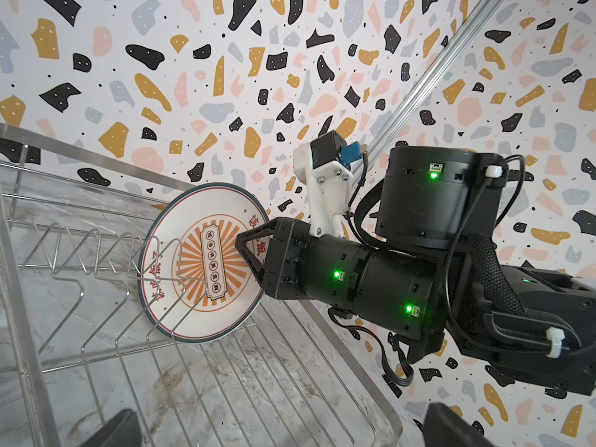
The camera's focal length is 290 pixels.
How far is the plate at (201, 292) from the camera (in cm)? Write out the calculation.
Physical size ~ 17.7 cm
Edge pixels: (195, 342), (208, 183)
Apparent size = sqrt((208 - 195)**2 + (342 - 183)**2) = 160 px
Distance = focal length * physical size / apparent size = 290 * 17.7 / 160 = 32.1 cm
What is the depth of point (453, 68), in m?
0.724
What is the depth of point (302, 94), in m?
0.598
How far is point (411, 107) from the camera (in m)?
0.761
